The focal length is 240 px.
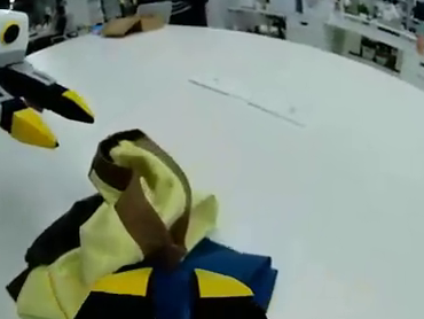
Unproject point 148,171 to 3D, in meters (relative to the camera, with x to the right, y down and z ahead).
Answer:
(-0.040, 0.008, 0.149)

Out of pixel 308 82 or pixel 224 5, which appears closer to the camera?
pixel 308 82

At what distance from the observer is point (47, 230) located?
17.9 cm

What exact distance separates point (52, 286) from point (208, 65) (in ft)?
2.037

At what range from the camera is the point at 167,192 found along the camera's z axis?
139 mm

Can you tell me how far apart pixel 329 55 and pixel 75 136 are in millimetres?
847

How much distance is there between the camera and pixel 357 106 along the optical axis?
17.86 inches

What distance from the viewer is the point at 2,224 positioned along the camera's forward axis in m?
0.219

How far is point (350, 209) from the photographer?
25.2 cm

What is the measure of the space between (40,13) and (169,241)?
5.817 meters

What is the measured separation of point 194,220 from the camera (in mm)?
195

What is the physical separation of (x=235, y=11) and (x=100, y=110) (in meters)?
2.607

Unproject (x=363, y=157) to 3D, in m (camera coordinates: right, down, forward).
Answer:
(0.238, -0.001, 0.324)

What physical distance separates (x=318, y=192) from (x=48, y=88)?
0.336 metres

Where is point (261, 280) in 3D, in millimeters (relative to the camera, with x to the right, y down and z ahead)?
(44, 97, 177)

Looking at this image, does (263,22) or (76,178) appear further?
(263,22)

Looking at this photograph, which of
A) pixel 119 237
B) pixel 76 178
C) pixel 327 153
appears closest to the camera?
pixel 119 237

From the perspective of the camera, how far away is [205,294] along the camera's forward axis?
8.5 cm

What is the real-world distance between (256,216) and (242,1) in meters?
2.644

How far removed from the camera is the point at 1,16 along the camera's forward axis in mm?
138

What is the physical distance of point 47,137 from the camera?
0.173 m

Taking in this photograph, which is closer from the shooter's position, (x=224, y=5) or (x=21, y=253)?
(x=21, y=253)

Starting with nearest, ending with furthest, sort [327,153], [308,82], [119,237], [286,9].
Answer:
[119,237] < [327,153] < [308,82] < [286,9]
